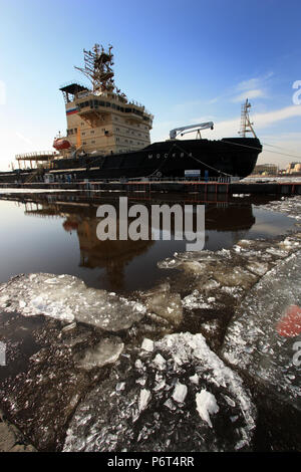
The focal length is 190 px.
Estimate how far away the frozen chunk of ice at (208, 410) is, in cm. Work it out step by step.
Edges: (196, 393), (212, 427)
True size ~ 36.2 cm
Apparent size = sqrt((212 - 196)**2 + (427 - 393)**2) = 38 px
Depth = focal length * true size / apparent size = 190 * 36.2 / 38 = 181.0 cm
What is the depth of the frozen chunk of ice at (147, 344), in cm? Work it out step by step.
Edges: (147, 338), (147, 351)
True size ~ 17.9 cm
Apparent size = 351 - 338 = 13 px
Depth = focal length * true size / apparent size = 190 * 17.9 / 13 = 261.6 cm
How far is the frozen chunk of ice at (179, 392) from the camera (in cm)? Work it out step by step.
Edges: (183, 384), (176, 402)
True size ~ 20.1 cm
Apparent size = sqrt((183 - 176)**2 + (402 - 384)**2) = 19 px
Depth = focal length * true size / apparent size = 190 * 20.1 / 19 = 201.0 cm
